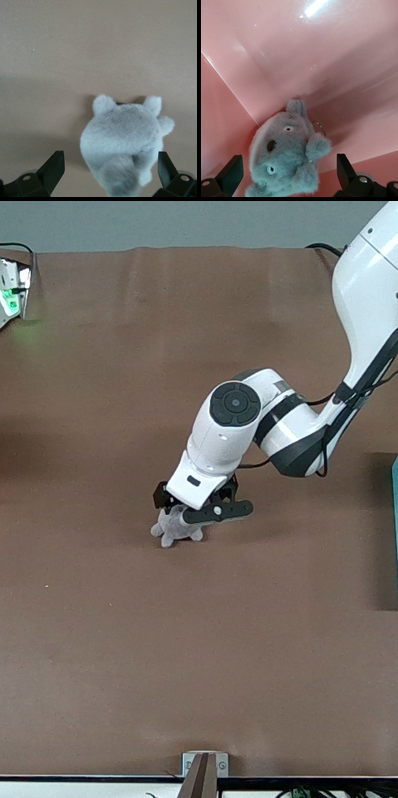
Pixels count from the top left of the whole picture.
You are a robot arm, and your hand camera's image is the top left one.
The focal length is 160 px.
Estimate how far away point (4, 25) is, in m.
0.17
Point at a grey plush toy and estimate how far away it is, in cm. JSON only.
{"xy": [124, 137], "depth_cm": 13.4}
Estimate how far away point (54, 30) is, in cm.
17.7
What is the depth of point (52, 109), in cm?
18.5
